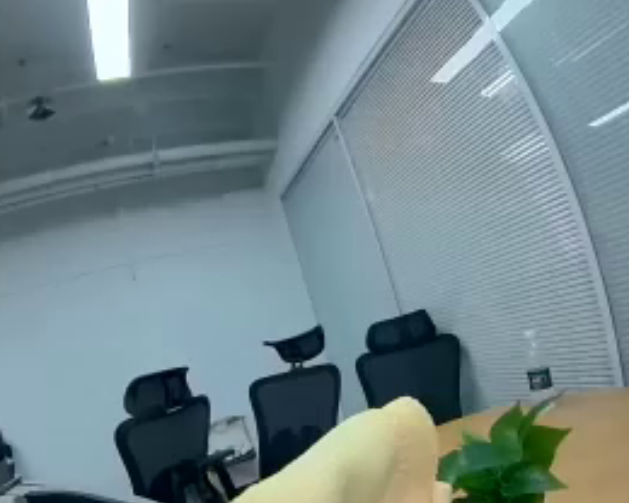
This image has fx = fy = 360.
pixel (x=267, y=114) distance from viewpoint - 3.25 m
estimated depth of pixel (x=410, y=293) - 1.99 m
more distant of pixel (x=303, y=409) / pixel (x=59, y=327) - Pixel (x=59, y=327)
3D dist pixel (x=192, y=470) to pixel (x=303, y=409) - 0.62 m
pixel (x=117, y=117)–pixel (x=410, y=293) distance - 2.78 m
